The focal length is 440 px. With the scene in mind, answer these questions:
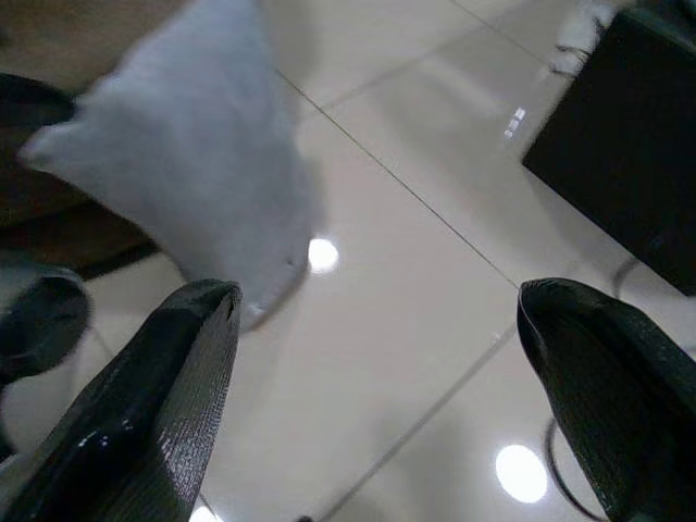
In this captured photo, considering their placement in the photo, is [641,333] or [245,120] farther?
[245,120]

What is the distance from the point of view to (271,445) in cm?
58.6

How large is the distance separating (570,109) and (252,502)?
2.568ft

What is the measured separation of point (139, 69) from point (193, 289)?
1.183 feet

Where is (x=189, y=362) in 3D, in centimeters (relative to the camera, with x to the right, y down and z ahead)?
(-2.4, 1.6, 6.9)

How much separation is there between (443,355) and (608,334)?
629 millimetres

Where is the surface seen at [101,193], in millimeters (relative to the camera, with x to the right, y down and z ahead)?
(-212, -57, 385)

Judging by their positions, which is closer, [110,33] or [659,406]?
[659,406]

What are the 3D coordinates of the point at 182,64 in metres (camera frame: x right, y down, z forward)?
(-0.144, -0.171, 0.389)

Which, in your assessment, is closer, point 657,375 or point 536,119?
point 657,375

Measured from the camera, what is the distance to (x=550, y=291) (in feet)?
0.290

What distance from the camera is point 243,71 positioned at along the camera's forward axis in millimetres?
424

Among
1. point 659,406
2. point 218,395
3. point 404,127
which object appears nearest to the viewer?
point 659,406

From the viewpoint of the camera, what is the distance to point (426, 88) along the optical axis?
38.20 inches

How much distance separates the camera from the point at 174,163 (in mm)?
399

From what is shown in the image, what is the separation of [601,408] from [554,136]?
2.781 feet

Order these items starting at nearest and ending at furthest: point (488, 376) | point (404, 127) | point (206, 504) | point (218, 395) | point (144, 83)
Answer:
point (218, 395)
point (144, 83)
point (206, 504)
point (488, 376)
point (404, 127)

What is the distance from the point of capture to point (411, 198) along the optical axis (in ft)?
2.705

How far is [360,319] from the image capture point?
0.693m

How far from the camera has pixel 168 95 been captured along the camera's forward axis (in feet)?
1.248

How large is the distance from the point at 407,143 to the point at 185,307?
0.859m

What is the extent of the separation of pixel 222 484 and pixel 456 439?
0.314m

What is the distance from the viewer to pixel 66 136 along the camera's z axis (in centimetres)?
34.9
